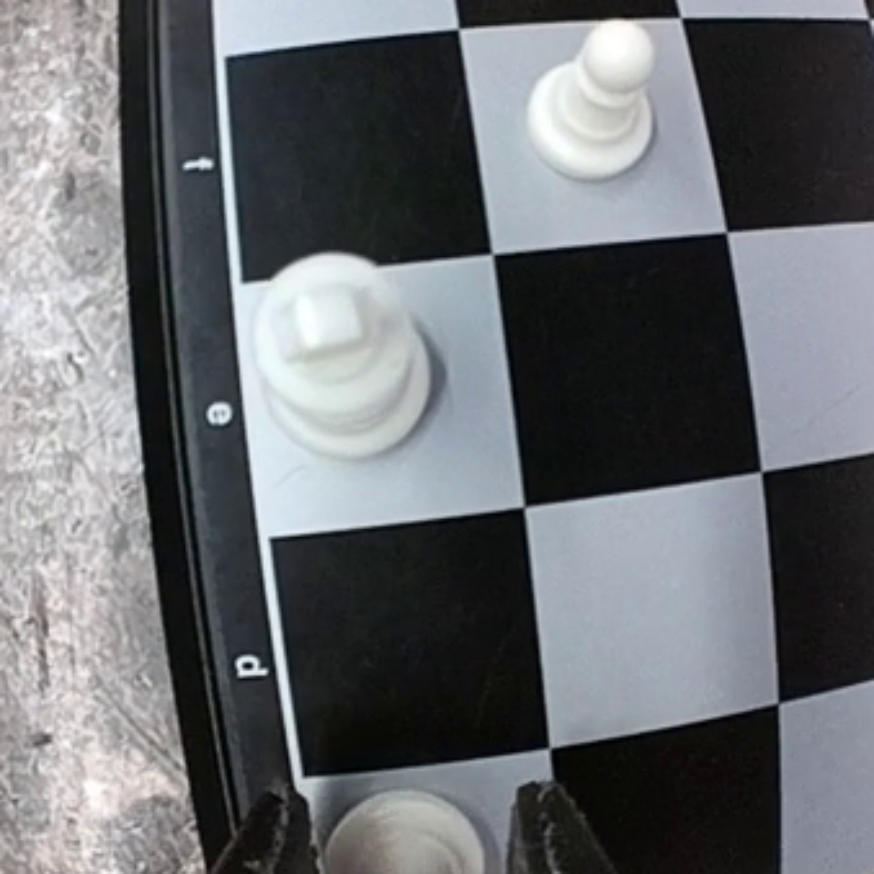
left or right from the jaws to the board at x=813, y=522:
right
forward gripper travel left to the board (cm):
2.7
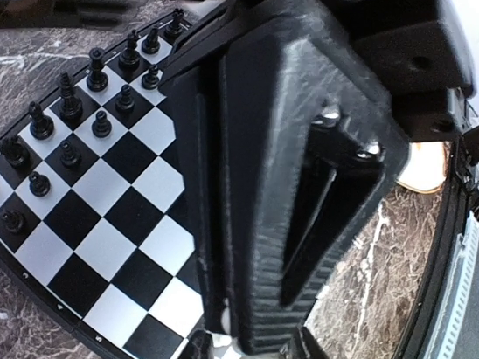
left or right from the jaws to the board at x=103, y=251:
left
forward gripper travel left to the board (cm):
8.6
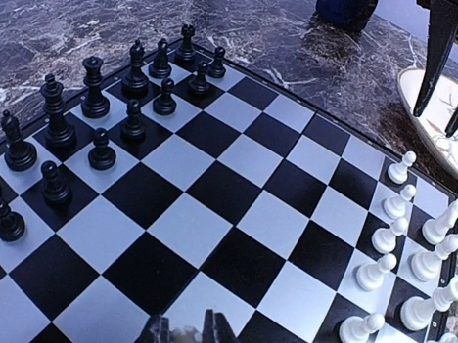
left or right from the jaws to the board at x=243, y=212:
right
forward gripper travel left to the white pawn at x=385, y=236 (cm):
6.6
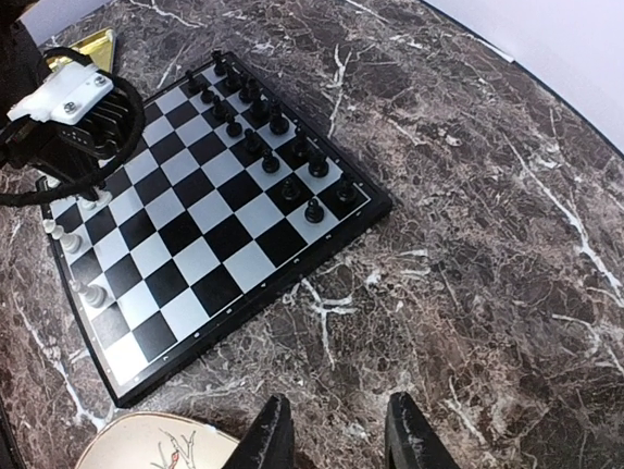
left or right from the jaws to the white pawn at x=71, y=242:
left
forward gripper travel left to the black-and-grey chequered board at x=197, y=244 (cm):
19.4
